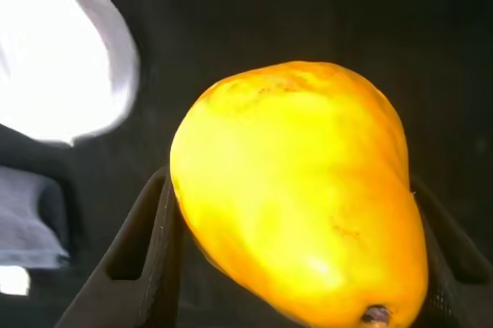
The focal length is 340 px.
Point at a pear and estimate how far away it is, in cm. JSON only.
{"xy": [292, 198], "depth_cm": 7.1}
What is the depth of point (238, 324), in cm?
30.2
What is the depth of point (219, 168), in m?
0.083
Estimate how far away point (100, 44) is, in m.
0.185
